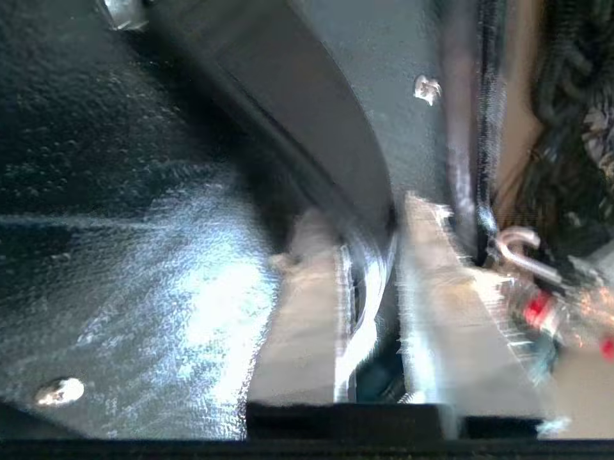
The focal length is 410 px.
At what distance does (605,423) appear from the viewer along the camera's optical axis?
0.669 metres

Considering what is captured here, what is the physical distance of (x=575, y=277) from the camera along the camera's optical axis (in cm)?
62.3

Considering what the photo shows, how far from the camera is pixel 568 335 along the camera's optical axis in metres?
0.678

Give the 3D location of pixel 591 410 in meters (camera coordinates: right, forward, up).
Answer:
(0.505, 0.686, -0.320)

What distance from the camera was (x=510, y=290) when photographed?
767 mm

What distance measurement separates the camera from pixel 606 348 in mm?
650

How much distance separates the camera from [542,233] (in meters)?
0.741

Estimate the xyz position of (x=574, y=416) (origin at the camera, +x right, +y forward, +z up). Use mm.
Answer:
(481, 700, -337)

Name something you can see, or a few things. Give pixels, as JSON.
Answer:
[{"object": "pebbled lid", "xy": [84, 192]}, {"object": "curved black handle", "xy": [307, 140]}]

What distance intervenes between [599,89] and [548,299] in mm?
367

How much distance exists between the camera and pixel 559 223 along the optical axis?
76.9cm

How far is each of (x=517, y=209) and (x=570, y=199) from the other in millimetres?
184

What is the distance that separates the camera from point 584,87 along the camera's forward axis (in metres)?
0.538
